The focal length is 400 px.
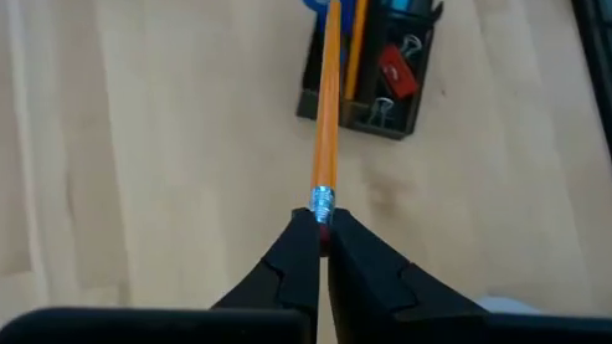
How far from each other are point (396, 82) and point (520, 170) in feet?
0.51

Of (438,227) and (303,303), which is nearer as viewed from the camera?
(303,303)

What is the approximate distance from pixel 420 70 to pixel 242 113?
17.3cm

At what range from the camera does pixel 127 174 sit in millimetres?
382

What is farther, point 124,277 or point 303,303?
point 124,277

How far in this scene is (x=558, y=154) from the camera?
0.41 metres

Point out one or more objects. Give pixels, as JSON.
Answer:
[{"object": "orange pencil", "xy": [327, 119]}]

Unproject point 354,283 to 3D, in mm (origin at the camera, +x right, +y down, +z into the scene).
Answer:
(8, 20, 72)

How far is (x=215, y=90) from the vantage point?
396mm

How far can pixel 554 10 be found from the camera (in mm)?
429

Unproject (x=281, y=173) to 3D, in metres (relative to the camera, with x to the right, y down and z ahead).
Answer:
(-0.025, 0.001, 0.392)

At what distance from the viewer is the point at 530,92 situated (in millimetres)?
419

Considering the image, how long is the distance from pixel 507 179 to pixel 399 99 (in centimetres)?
13.6

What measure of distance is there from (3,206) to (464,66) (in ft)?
1.58

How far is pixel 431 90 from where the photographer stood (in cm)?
41.1

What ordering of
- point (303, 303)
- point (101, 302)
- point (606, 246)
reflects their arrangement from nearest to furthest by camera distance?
point (303, 303) → point (101, 302) → point (606, 246)

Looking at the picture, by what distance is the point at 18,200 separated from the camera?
372 mm

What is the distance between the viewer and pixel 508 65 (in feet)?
1.38
